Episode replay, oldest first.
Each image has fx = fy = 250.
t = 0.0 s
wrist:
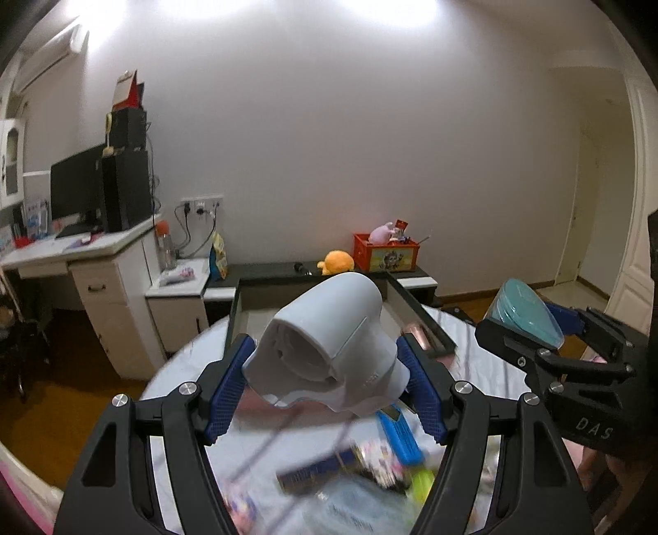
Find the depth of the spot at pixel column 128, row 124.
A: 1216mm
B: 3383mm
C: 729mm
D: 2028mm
C: 729mm
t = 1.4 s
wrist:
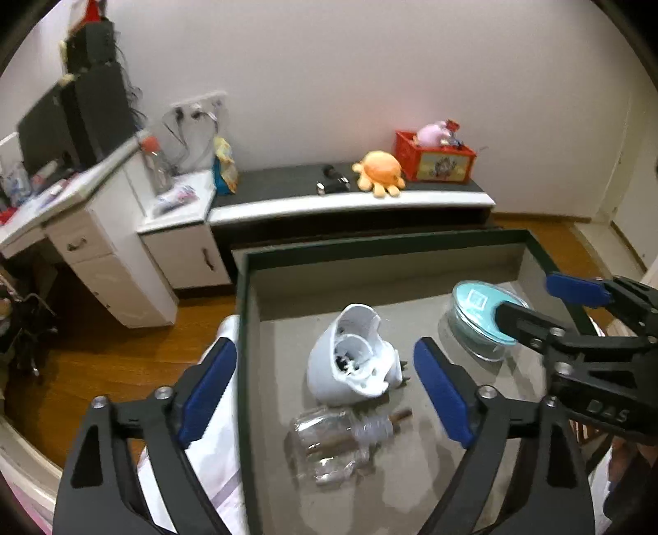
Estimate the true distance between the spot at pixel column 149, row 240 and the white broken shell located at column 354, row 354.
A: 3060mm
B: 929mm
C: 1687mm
B: 929mm
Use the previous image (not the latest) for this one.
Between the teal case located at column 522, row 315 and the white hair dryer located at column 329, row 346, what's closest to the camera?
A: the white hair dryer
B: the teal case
A: the white hair dryer
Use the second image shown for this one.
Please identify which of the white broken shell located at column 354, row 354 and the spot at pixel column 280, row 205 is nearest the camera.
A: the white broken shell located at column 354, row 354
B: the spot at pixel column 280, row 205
A: the white broken shell located at column 354, row 354
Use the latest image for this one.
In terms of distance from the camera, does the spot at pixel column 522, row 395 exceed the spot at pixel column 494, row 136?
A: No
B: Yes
A: No
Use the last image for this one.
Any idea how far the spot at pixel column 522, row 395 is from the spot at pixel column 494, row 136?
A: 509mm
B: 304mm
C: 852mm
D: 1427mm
D: 1427mm
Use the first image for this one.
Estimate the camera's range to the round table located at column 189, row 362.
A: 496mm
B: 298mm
B: 298mm
